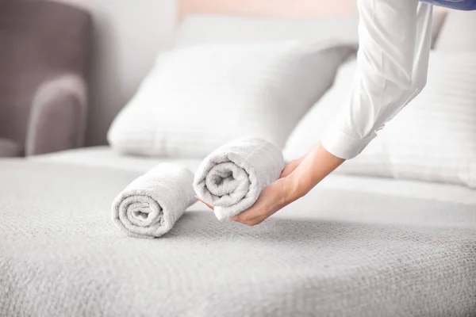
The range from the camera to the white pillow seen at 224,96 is 9 ft.
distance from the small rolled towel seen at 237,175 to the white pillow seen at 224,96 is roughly 3 ft
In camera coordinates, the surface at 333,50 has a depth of 9 ft.
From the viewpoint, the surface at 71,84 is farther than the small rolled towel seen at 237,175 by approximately 5 ft.
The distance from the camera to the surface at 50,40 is 11 ft.
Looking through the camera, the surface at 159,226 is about 5 ft away.
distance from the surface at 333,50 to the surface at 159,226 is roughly 4 ft
